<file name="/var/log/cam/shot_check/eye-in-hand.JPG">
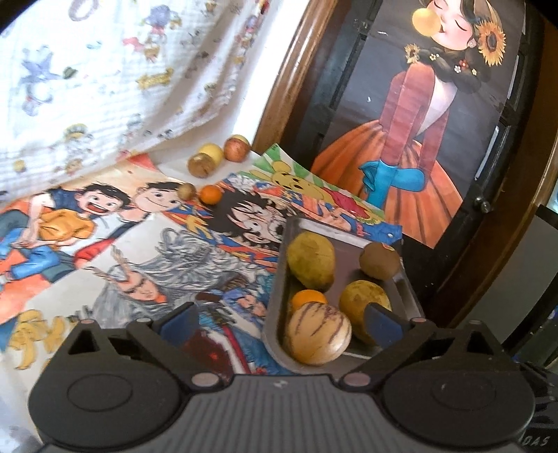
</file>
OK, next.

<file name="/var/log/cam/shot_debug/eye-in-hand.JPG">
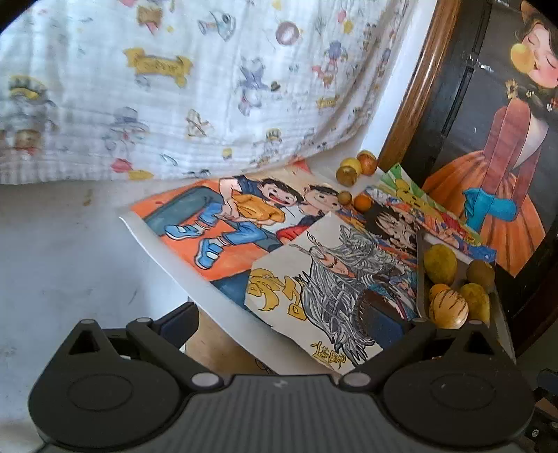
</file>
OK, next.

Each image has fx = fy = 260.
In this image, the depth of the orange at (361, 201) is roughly 18.2 inches.
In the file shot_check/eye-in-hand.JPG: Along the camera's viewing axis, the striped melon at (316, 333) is 7.2 inches out.
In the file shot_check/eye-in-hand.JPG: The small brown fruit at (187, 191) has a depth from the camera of 13.8 inches.
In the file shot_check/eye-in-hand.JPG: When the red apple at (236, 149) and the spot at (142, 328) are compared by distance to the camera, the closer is the spot at (142, 328).
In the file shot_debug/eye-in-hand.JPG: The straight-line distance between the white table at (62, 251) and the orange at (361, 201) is 18.6 inches.
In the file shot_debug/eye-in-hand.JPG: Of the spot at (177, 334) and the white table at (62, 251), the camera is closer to the spot at (177, 334).
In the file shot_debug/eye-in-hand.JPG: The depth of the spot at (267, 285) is 9.0 inches.
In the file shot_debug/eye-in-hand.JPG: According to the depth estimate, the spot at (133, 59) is 5.8 inches from the camera.
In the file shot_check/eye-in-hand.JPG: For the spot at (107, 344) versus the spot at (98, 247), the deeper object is the spot at (98, 247).
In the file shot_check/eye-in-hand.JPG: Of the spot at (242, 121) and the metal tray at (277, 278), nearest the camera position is the metal tray at (277, 278).
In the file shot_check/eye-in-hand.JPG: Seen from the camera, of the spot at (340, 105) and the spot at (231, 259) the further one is the spot at (340, 105).
